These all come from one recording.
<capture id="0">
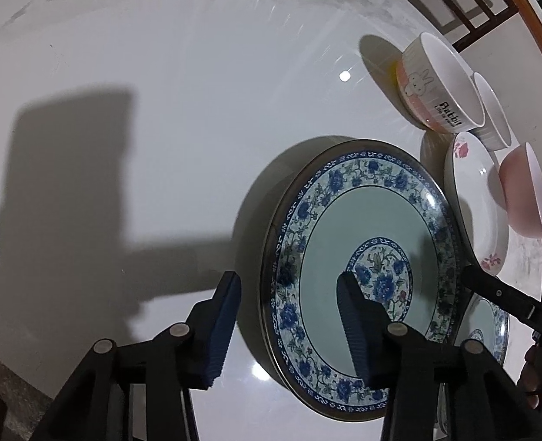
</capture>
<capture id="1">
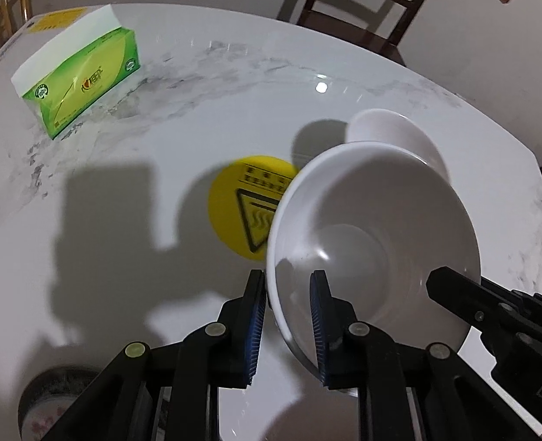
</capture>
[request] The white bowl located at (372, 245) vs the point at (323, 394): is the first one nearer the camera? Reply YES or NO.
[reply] YES.
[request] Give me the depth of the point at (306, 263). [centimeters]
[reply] Looks like 15.0 centimeters.
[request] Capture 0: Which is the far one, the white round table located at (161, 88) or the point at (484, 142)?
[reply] Looks like the point at (484, 142).
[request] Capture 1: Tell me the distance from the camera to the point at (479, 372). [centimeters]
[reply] It's about 21.1 centimeters away.
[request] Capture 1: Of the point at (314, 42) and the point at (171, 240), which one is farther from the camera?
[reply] The point at (314, 42) is further away.
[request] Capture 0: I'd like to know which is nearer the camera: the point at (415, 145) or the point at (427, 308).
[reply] The point at (427, 308) is the nearer one.
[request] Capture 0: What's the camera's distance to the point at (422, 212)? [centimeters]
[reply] I'd say 20.0 centimeters.
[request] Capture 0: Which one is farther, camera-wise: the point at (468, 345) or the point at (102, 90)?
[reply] The point at (102, 90) is deeper.
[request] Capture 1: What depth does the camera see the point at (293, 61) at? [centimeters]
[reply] Estimated at 31.3 centimeters.
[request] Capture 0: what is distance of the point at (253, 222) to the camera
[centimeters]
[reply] Roughly 15.2 centimeters.
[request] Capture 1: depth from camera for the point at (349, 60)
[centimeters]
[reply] About 34.4 centimeters from the camera.
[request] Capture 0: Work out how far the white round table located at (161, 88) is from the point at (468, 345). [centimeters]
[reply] Best guess: 19.6 centimeters.
